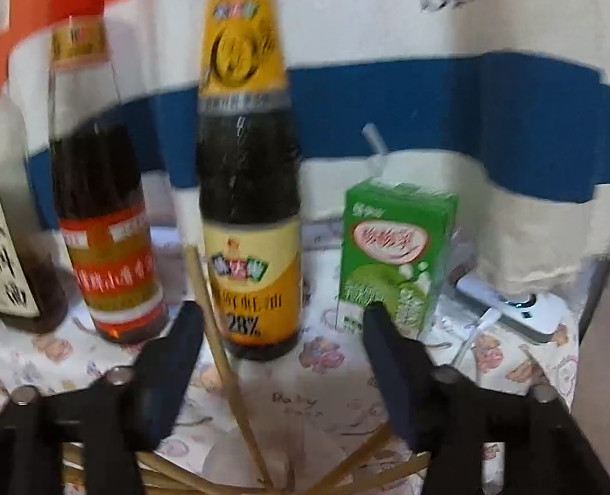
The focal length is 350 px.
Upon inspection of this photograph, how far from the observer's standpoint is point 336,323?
10.06 inches

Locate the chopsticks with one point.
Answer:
(220, 358)

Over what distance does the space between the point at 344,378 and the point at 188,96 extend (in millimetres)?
200

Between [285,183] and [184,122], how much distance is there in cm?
7.2

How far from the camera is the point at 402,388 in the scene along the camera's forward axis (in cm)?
8.4

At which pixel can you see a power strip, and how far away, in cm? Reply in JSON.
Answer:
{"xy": [518, 306], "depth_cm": 23.7}

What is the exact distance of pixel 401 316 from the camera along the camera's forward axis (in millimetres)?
216

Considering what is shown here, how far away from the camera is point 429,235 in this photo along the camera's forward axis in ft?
0.612

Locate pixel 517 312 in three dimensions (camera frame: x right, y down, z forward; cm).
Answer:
(16.6, 5.3, 23.2)

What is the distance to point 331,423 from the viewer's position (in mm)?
227

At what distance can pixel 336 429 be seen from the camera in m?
0.230

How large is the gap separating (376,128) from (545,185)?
115mm

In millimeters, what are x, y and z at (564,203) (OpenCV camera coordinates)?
(123, -17, 129)

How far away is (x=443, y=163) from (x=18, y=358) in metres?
0.354

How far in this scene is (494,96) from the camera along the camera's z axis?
13.7 centimetres

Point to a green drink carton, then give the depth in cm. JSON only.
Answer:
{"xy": [393, 255], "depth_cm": 20.5}

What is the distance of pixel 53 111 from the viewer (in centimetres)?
16.0

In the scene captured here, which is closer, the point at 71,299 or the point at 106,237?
the point at 106,237

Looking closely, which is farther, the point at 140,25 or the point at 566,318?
the point at 566,318

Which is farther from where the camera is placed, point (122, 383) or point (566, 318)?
point (566, 318)
